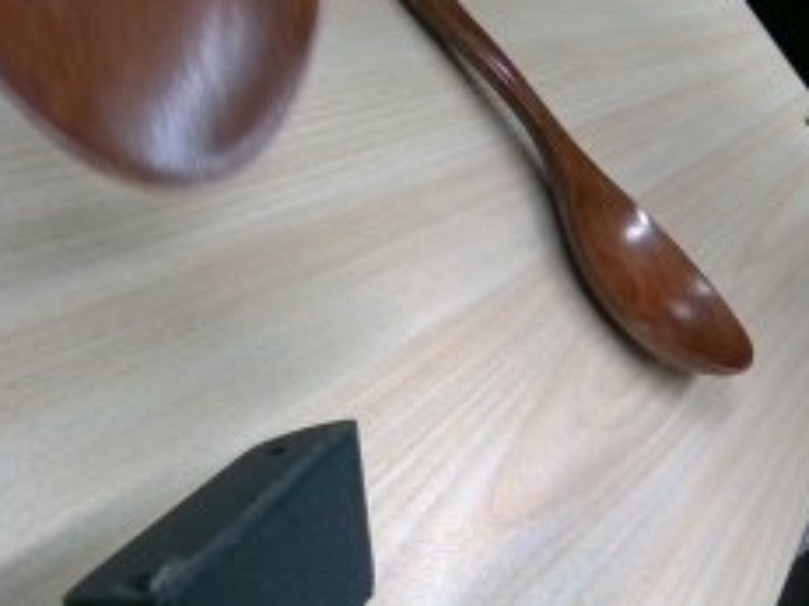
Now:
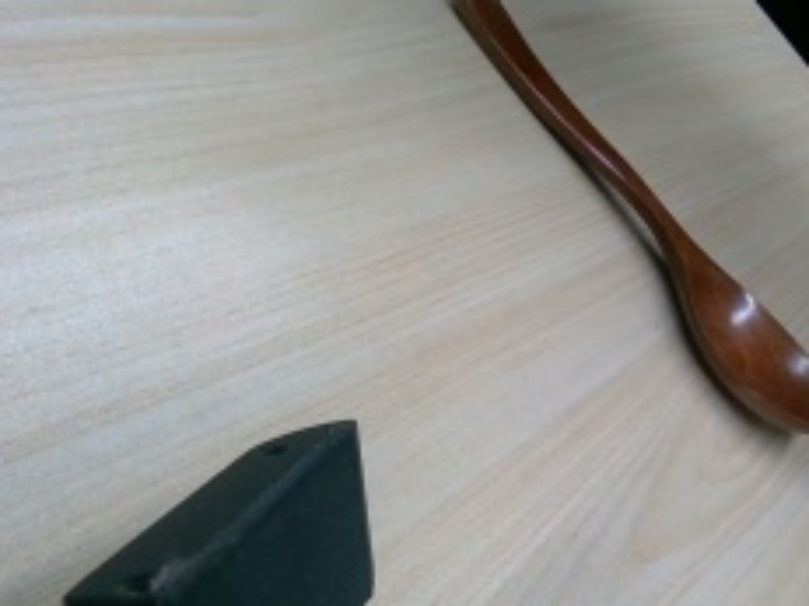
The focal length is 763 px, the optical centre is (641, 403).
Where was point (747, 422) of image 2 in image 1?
[638, 360]
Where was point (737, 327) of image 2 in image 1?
[630, 252]
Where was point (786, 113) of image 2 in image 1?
[698, 19]
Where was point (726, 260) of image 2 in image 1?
[621, 176]
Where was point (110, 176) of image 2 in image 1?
out of view
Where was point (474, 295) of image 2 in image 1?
[287, 197]
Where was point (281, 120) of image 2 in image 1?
out of view
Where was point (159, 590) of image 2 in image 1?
on the gripper
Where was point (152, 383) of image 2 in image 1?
out of view
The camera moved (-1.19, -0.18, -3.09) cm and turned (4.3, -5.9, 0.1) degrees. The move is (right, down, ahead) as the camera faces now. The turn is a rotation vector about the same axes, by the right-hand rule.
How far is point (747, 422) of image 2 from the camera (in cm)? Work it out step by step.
Same point in image 1: (638, 360)
Lens distortion: small
Without the rotation = (638, 360) rotated by (-4.3, 5.9, -0.1) degrees = (717, 417)
Shift in x = 717 − 747 = -30 px
Pixels from centre = 717 − 641 = 76 px
Depth = (focal length × move right − pixels from centre × move ahead) ÷ shift = (763 × (-1.19) − 76 × (-3.09)) ÷ (-30) = (-907.97 − (-234.84)) ÷ (-30) = -673.13 ÷ (-30) = 22.4 cm
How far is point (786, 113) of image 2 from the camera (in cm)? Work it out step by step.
Same point in image 1: (698, 19)
Lens distortion: small
Without the rotation = (698, 19) rotated by (-4.3, 5.9, -0.1) degrees = (774, 84)
Shift in y = 84 − 113 = -29 px
Pixels from centre = 84 − 403 = -319 px
Depth = (focal length × move down − pixels from centre × move ahead) ÷ shift = (763 × (-0.18) − (-319) × (-3.09)) ÷ (-29) = (-137.34 − 985.71) ÷ (-29) = -1123.05 ÷ (-29) = 38.7 cm
